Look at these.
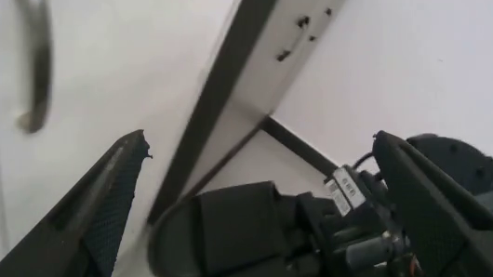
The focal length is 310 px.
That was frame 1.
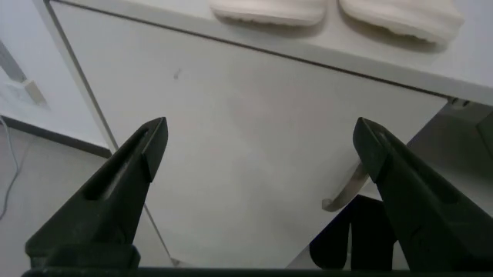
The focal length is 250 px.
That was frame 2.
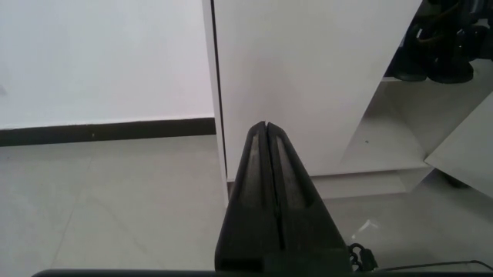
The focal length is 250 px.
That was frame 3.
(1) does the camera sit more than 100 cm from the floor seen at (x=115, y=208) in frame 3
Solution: no
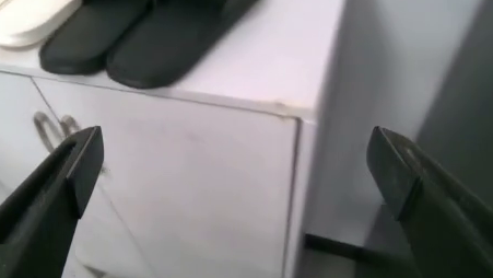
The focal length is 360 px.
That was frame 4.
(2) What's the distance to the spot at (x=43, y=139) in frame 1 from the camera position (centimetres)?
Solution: Seen from the camera, the spot at (x=43, y=139) in frame 1 lies at a depth of 21.0 cm.
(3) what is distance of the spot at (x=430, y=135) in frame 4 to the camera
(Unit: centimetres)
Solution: Relative to the camera, the spot at (x=430, y=135) in frame 4 sits at a depth of 56.2 cm.
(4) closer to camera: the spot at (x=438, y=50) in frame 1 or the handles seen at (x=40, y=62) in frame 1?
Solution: Depth-wise, of the spot at (x=438, y=50) in frame 1 and the handles seen at (x=40, y=62) in frame 1, the nearer is the handles seen at (x=40, y=62) in frame 1.
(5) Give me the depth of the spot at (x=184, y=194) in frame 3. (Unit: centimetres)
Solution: Relative to the camera, the spot at (x=184, y=194) in frame 3 sits at a depth of 65.2 cm.
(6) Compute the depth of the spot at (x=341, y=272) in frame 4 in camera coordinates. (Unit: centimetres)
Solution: Along the camera's viewing axis, the spot at (x=341, y=272) in frame 4 is 96.2 cm out.
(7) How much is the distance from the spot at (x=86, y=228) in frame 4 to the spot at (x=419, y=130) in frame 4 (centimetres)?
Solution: The Euclidean distance from the spot at (x=86, y=228) in frame 4 to the spot at (x=419, y=130) in frame 4 measures 60.6 cm.
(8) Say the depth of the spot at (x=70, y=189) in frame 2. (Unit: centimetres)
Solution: The estimated depth of the spot at (x=70, y=189) in frame 2 from the camera is 88.7 cm.
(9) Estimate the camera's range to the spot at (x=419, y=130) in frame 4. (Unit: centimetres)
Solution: Looking through the camera, the spot at (x=419, y=130) in frame 4 is about 63.0 cm away.
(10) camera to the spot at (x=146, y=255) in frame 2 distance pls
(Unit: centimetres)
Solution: Relative to the camera, the spot at (x=146, y=255) in frame 2 sits at a depth of 77.9 cm.
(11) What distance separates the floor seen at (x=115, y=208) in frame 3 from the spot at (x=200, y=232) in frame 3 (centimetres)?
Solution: The straight-line distance between the floor seen at (x=115, y=208) in frame 3 and the spot at (x=200, y=232) in frame 3 is 22.2 cm.
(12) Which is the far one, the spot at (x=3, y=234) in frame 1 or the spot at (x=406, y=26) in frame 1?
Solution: Checking the spot at (x=3, y=234) in frame 1 against the spot at (x=406, y=26) in frame 1, the farther from the camera turns out to be the spot at (x=406, y=26) in frame 1.
